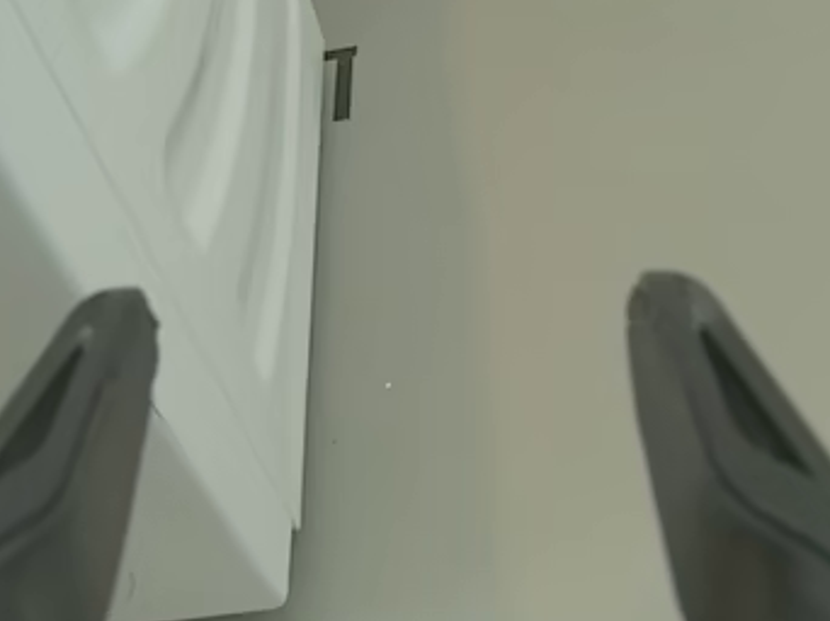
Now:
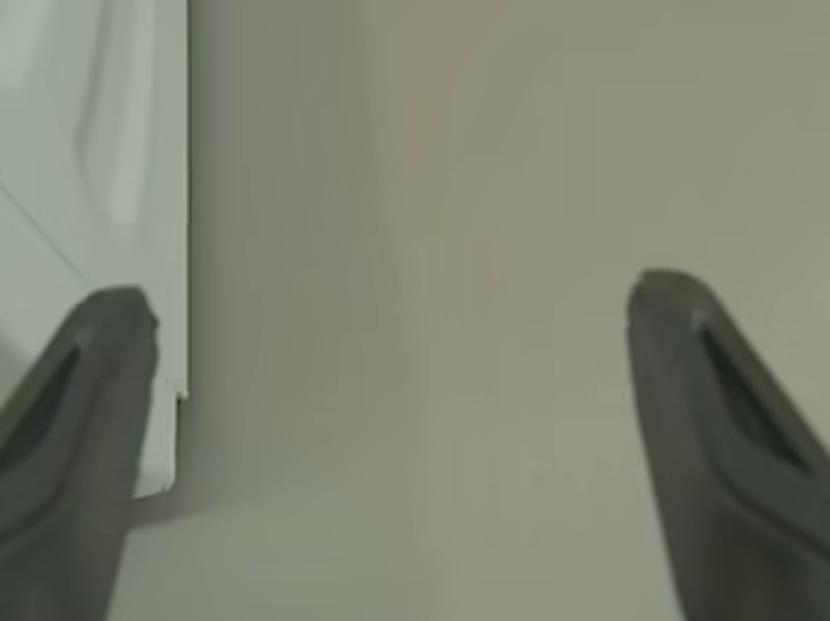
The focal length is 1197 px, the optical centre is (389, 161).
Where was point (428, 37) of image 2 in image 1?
[526, 234]
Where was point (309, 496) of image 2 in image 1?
out of view
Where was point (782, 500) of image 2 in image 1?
on the gripper
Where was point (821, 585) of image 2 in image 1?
on the gripper
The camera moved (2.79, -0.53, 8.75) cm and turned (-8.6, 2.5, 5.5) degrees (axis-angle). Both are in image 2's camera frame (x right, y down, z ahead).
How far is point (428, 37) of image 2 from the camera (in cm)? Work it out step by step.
Same point in image 1: (526, 234)
Lens distortion: small
With the camera's turn undone = (526, 234) rotated by (8.6, -2.5, -5.5) degrees = (471, 43)
Shift in x = 471 - 428 = 43 px
Pixels from centre = 471 - 389 = 82 px
Depth = (focal length * move right - pixels from centre * move ahead) / shift = (1197 * 2.79 - 82 * 8.75) / 43 = (3339.63 - 717.5) / 43 = 2622.13 / 43 = 61.0 cm
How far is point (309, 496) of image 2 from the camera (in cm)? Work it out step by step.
Same point in image 1: out of view, so can't triangulate
Depth ~ 47.2 cm
